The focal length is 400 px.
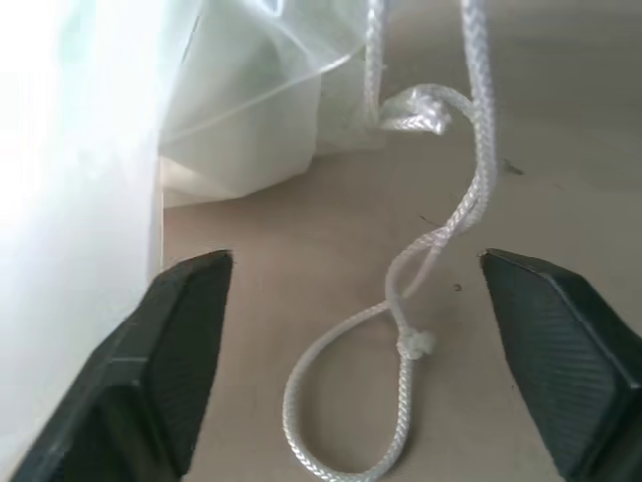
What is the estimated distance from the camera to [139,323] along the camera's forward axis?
0.214 ft

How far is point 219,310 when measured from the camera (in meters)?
0.089

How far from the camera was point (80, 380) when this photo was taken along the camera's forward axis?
2.41 inches

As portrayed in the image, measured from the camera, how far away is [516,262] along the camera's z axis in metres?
0.087

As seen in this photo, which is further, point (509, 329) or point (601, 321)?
point (509, 329)

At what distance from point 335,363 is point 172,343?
0.068 metres

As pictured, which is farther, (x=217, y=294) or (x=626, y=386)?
(x=217, y=294)

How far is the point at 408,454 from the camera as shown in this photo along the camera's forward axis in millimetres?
109

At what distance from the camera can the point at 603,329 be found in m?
0.064

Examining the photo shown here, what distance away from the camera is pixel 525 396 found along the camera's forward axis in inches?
3.29

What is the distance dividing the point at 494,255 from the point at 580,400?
4.0 centimetres

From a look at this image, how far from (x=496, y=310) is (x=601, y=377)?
0.036m

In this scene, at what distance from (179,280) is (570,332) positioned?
0.233 ft

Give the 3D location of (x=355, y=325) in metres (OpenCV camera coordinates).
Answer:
(0.011, 0.027, 0.129)

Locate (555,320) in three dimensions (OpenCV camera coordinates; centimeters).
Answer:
(4.3, 1.4, 7.2)

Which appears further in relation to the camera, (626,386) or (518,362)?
(518,362)

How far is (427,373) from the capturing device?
0.388ft
